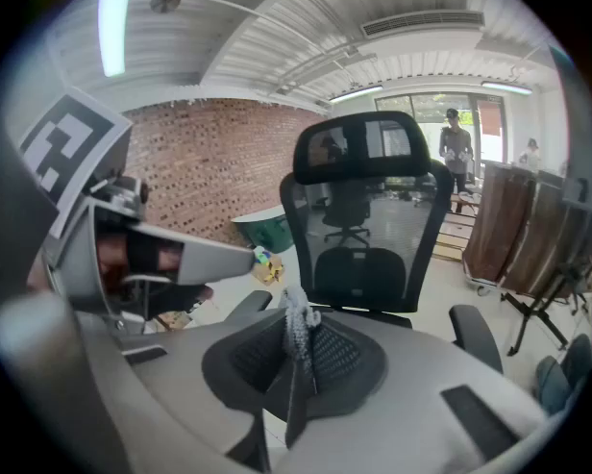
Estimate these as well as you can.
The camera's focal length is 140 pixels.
### Distance from camera: which is greater, the point at (275, 193) or the point at (368, 229)? Use a full sentence.
Out of the point at (275, 193) and the point at (368, 229), the one further from the camera is the point at (275, 193).

### Out of the point at (404, 294) and the point at (178, 163), which one is the farther away? Use a full sentence.
Of the point at (404, 294) and the point at (178, 163), the more remote from the camera is the point at (178, 163).

### How far off is the point at (318, 271) from whoever took this picture? No need to be exact. Use a full sentence.
The point at (318, 271) lies at roughly 20 in from the camera.

